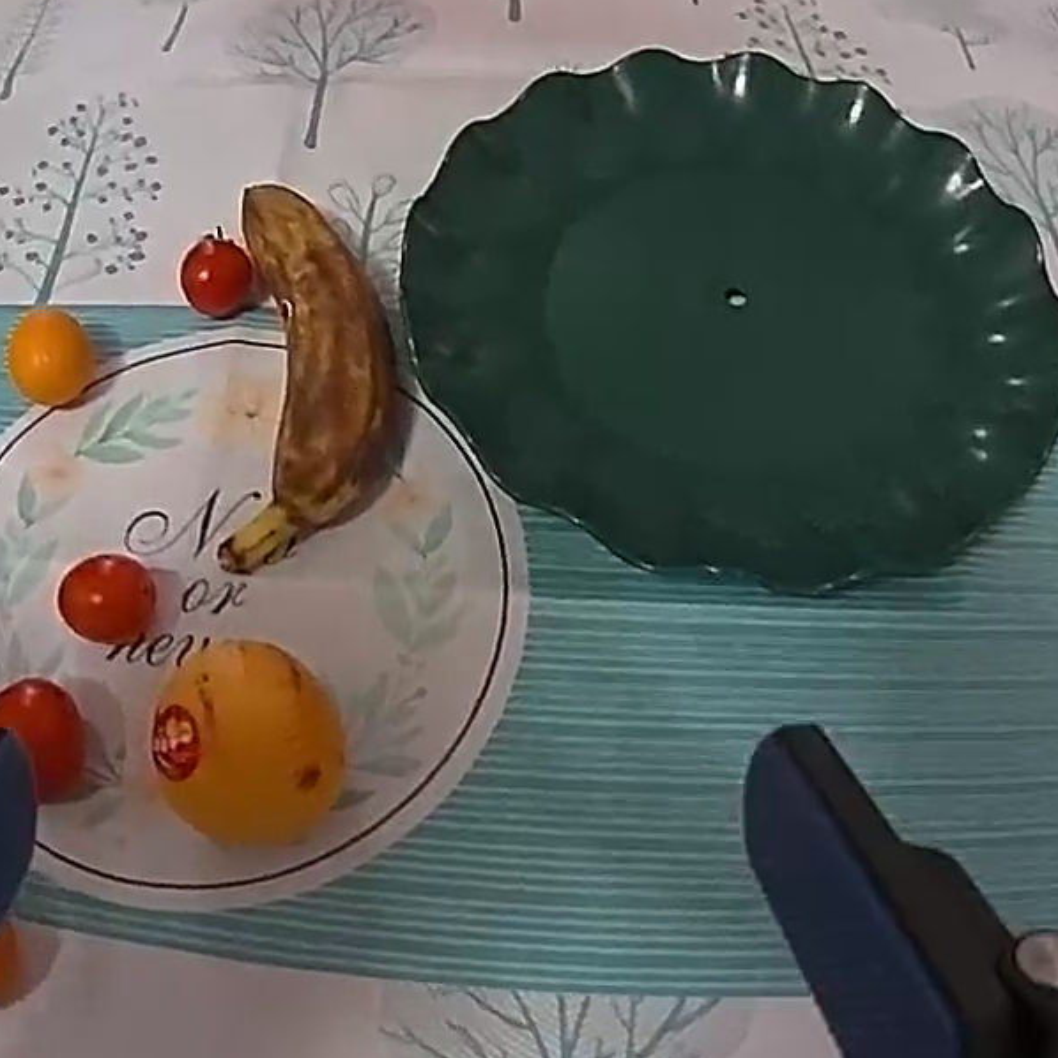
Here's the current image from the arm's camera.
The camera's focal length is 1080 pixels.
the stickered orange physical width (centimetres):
5.1
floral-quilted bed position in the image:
no floral-quilted bed in view
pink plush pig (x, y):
not visible
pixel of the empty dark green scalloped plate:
(733, 326)
